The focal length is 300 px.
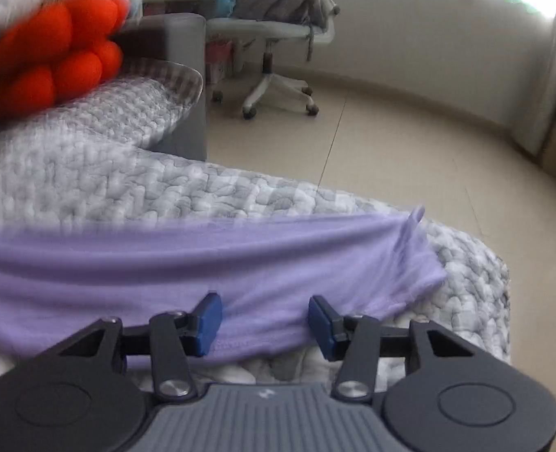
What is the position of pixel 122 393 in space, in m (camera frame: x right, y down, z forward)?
(-0.032, 0.034, 0.049)

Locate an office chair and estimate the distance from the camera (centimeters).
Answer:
(278, 37), 115.4 centimeters

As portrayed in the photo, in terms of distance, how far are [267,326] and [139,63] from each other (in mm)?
737

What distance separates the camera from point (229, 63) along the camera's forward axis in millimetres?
1814

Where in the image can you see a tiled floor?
(404, 161)

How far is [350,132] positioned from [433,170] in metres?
0.421

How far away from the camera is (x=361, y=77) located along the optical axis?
72.90 inches

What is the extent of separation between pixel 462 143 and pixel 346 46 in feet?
3.187

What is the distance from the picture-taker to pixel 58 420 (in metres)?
0.037

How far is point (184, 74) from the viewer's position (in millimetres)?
628

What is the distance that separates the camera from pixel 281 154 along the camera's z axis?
1134mm

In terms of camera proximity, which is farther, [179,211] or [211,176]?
[211,176]

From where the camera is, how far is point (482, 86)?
1.560 m

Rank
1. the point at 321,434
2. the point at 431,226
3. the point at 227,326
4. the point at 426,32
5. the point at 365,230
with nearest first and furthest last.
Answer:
the point at 321,434 < the point at 227,326 < the point at 365,230 < the point at 431,226 < the point at 426,32

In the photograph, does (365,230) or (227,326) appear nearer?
(227,326)

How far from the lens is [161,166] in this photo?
0.885ft

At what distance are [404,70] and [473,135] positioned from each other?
0.622 meters

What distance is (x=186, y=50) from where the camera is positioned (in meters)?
0.664

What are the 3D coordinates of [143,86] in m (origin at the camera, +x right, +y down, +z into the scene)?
(-0.293, -0.311, 0.577)
